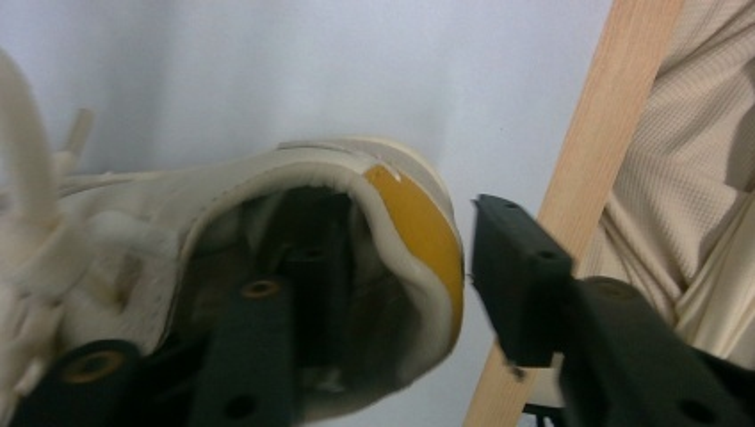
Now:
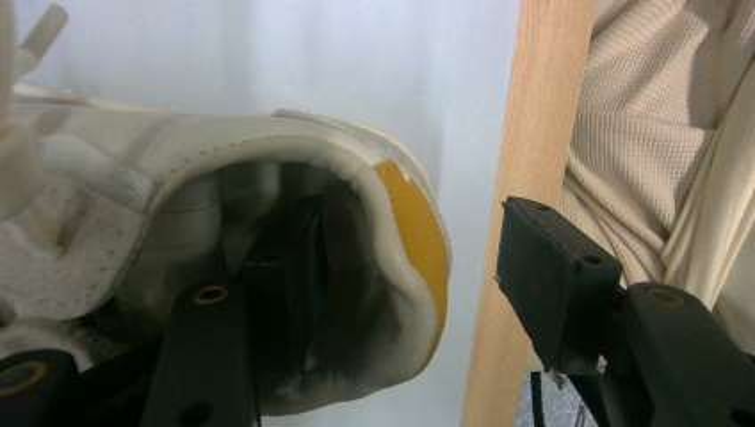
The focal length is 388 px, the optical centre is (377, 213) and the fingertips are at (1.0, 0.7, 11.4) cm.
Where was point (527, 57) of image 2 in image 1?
[600, 65]
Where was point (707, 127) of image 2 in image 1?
[742, 189]
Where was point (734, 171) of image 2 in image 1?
out of view
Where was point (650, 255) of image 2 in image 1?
[666, 303]
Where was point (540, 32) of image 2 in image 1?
[616, 44]
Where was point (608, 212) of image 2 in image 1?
[633, 252]
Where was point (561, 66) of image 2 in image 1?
[630, 81]
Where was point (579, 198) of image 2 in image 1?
[607, 232]
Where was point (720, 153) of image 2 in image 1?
[749, 216]
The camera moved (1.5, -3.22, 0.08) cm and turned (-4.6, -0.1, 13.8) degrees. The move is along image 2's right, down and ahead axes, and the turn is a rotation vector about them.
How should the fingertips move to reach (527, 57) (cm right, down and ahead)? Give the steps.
Same point in image 1: (600, 65)
Lens distortion: small
With the camera's turn undone = (600, 65) rotated by (4.6, 0.1, -13.8) degrees = (563, -24)
Parallax in y = -24 − 57 = -81 px
Pixels from centre = -24 − 213 = -237 px
Depth = (focal length × move down − pixels from centre × move ahead) / parallax = (388 × (-3.22) − (-237) × 0.08) / (-81) = (-1249.36 − (-18.96)) / (-81) = -1230.4 / (-81) = 15.2 cm
Right of the camera = (x − centre x) × depth / focal length = (527 − 377) × 15.2 / 388 = 5.9 cm
Down from the camera = (y − centre y) × depth / focal length = (57 − 213) × 15.2 / 388 = -6.1 cm
From the fingertips = (right, down, depth) − fingertips = (5.9, -6.1, 15.2) − (1.0, 0.7, 11.4) = (4.9, -6.8, 3.8) cm
Between the fingers? no
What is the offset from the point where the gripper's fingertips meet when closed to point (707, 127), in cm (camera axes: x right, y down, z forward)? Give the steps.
Same point in image 1: (742, 189)
Lens distortion: small
With the camera's turn undone = (742, 189) rotated by (4.6, 0.1, -13.8) degrees = (729, 69)
Parallax in y = 69 − 127 = -58 px
Pixels from centre = 69 − 213 = -144 px
Depth = (focal length × move down − pixels from centre × move ahead) / parallax = (388 × (-3.22) − (-144) × 0.08) / (-58) = (-1249.36 − (-11.52)) / (-58) = -1237.84 / (-58) = 21.3 cm
Right of the camera ≈ 18.3 cm
Down from the camera ≈ -4.8 cm
From the fingertips = (right, down, depth) − fingertips = (18.3, -4.8, 21.3) − (1.0, 0.7, 11.4) = (17.3, -5.5, 9.9) cm
Between the fingers? no
